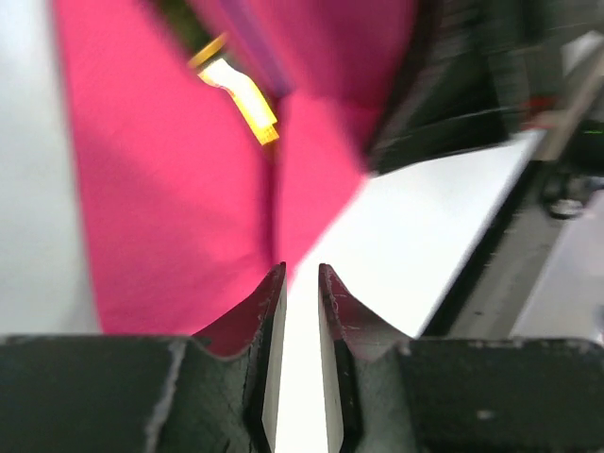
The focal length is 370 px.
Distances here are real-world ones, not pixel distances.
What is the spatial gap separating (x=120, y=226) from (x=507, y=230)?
35.8cm

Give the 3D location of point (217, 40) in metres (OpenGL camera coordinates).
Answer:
(-0.039, 0.083, -0.161)

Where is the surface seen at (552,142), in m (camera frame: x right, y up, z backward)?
(0.270, 0.095, -0.399)

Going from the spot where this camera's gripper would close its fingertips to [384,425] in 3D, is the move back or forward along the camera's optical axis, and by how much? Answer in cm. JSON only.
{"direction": "back", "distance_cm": 10.4}

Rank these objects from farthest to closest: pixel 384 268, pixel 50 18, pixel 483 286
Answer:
pixel 483 286 → pixel 384 268 → pixel 50 18

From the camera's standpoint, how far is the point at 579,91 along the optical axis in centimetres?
42.0

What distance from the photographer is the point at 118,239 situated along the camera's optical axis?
154 millimetres

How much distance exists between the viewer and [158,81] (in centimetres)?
15.1

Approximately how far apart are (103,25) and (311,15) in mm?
99

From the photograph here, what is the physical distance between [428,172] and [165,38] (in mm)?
198

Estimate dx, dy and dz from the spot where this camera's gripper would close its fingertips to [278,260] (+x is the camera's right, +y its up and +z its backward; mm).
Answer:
(-13, 0, -54)

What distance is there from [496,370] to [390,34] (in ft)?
0.758

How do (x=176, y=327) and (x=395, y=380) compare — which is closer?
(x=395, y=380)

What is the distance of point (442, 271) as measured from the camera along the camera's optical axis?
1.034ft

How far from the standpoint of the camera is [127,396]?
0.031 metres

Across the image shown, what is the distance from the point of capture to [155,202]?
0.160 m

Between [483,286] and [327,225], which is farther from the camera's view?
[483,286]

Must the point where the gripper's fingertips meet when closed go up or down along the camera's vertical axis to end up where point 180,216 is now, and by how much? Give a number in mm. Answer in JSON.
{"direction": "up", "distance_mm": 24}

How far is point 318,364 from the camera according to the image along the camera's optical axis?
245 millimetres

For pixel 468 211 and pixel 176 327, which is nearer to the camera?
pixel 176 327

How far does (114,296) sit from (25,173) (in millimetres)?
59

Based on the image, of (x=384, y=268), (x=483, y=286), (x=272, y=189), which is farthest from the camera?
(x=483, y=286)

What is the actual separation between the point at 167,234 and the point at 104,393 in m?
0.142

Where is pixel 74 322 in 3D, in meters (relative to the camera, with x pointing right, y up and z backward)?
(-0.095, -0.038, -0.150)

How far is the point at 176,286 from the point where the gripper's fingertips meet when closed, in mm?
64

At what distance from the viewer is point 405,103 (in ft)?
0.611

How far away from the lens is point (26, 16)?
4.88 inches
